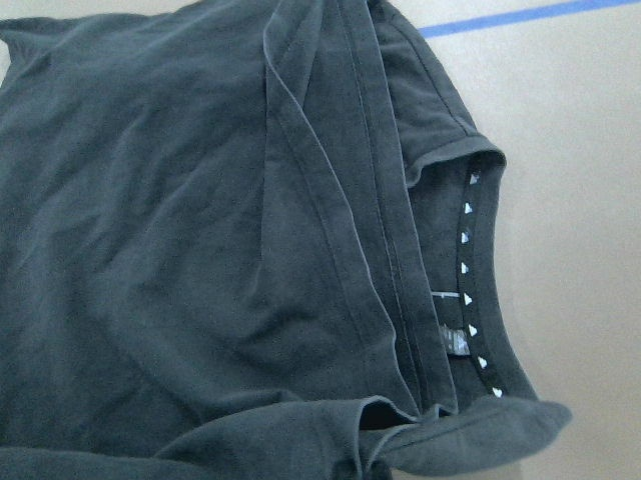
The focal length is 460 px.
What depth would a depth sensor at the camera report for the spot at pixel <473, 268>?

29.7 centimetres

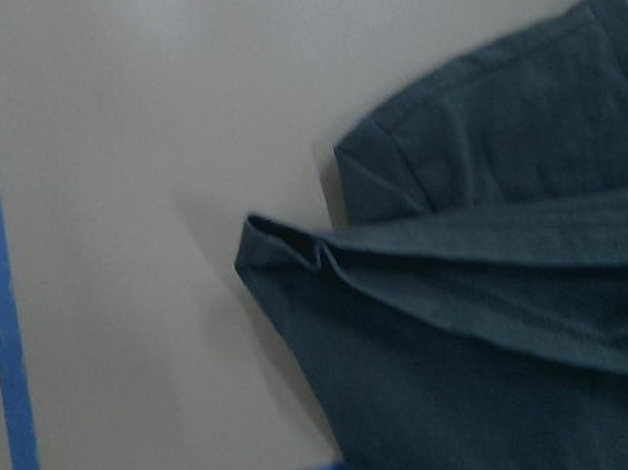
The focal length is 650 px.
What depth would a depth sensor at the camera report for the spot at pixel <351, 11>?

30.4 centimetres

